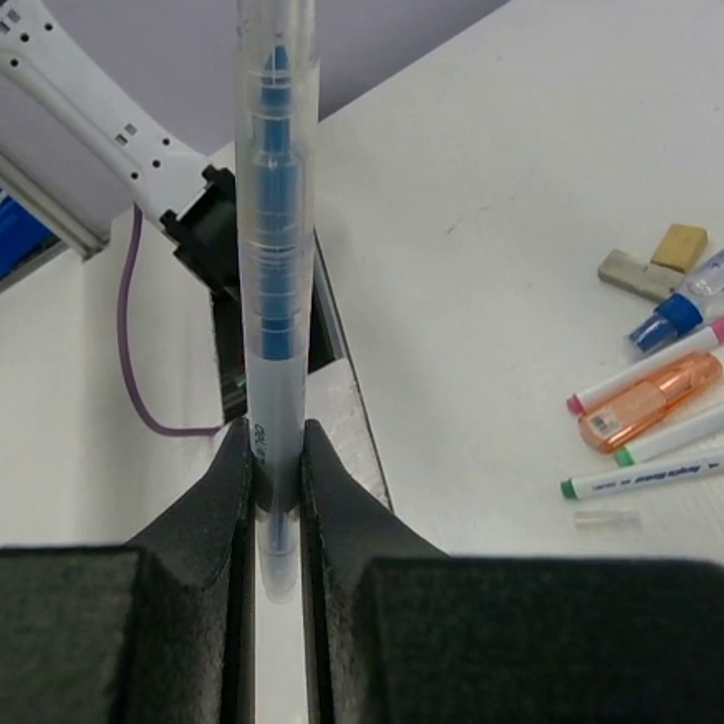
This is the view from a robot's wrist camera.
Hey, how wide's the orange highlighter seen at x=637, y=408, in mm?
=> 25 millimetres
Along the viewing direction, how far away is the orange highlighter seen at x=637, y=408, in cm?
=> 38 centimetres
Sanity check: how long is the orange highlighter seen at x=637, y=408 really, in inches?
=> 3 inches
